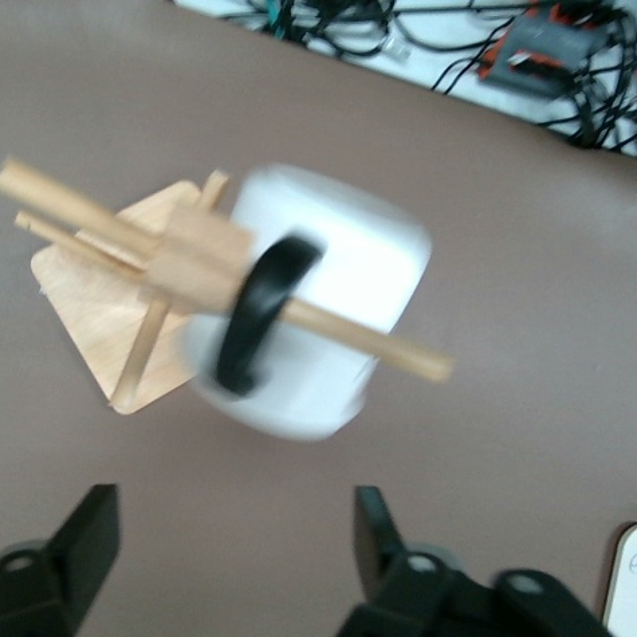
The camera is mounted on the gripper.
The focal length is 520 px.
Input: To point my fingers straight at the black handle, up or down in my image?
Output: up
Input: To point my fingers straight at the cup, up or down in my image?
Output: up
Input: In this picture, the cup is left of the gripper or right?
Output: right
Input: How far forward of the tool tip is the cup, along the tool axis?
Output: 1.4 in
